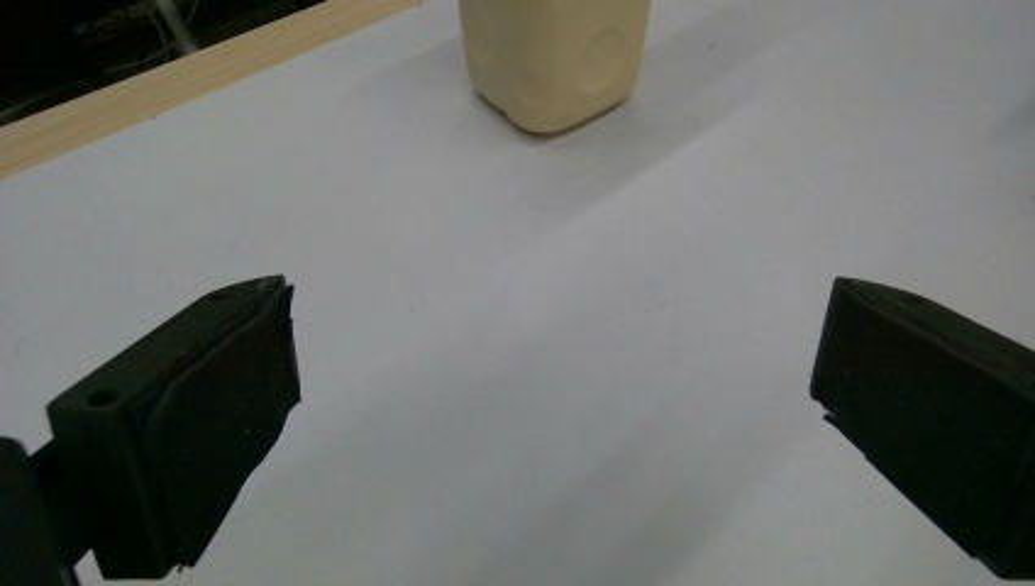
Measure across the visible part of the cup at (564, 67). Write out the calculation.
True size ≈ 9.7 cm
Edge pixels: (467, 67), (638, 67)
Size in the image = 638 - 467 = 171 px
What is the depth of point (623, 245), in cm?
25.6
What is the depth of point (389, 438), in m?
0.206
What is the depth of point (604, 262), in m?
0.251
